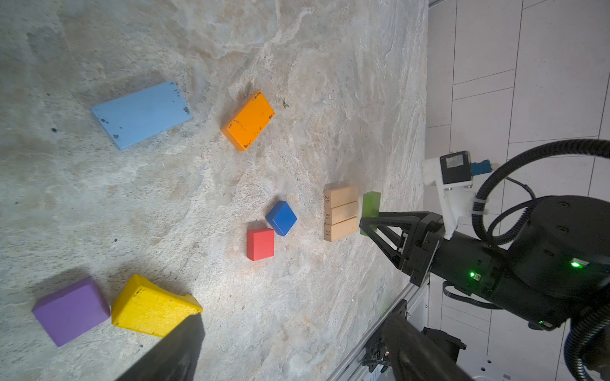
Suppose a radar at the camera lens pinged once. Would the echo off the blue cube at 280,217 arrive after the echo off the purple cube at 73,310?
yes

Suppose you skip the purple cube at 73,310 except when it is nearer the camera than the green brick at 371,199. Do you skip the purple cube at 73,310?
no

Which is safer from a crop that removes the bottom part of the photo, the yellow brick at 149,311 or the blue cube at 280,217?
the blue cube

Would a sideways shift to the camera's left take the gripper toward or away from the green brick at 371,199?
away from

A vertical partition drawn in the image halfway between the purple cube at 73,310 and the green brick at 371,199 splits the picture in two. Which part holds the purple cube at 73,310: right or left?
left

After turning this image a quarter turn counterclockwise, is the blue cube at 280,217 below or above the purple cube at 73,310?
above

